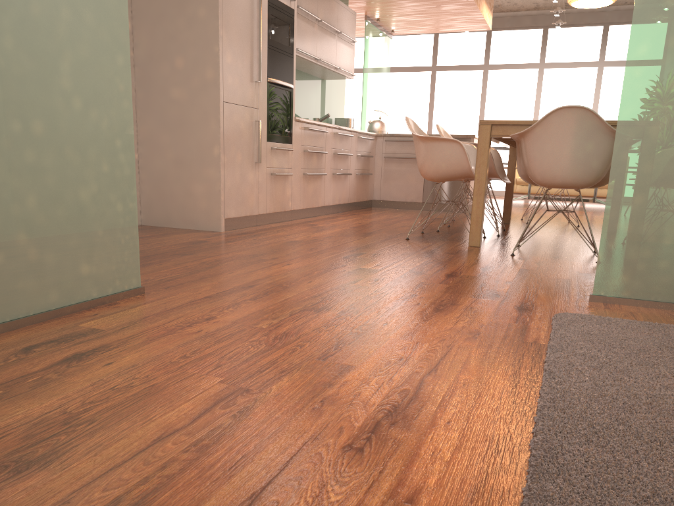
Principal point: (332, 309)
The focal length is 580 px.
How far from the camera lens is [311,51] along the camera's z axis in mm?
5950

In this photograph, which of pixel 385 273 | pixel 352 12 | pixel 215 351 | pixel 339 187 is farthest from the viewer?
pixel 352 12

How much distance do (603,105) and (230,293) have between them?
1060cm

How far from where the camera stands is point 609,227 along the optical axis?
227 centimetres

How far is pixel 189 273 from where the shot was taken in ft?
8.66

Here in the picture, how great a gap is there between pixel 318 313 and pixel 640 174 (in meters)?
1.33

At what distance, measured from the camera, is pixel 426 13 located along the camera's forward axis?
8.19 m

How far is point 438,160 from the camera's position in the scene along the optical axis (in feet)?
13.1

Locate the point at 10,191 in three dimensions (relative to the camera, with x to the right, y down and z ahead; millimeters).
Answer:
(-908, -333, 1639)

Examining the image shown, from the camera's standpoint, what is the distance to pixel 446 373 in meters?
1.45

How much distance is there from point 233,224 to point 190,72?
110 cm

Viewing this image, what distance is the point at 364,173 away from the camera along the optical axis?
680cm

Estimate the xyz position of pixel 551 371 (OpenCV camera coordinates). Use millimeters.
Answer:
(539, 152, 1433)

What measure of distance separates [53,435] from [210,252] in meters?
2.29

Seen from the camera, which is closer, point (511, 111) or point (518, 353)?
point (518, 353)

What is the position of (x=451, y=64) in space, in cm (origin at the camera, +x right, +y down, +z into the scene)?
(235, -483, 1146)

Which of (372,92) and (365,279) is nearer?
(365,279)

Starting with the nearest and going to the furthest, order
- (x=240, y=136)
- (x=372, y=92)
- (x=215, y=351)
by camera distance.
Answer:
1. (x=215, y=351)
2. (x=240, y=136)
3. (x=372, y=92)

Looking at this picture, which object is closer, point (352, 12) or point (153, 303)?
point (153, 303)

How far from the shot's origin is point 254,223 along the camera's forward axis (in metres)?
4.67

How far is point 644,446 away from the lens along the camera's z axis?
1.06 meters

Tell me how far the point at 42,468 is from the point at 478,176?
11.1 feet

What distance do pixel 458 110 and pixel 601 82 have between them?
8.54ft
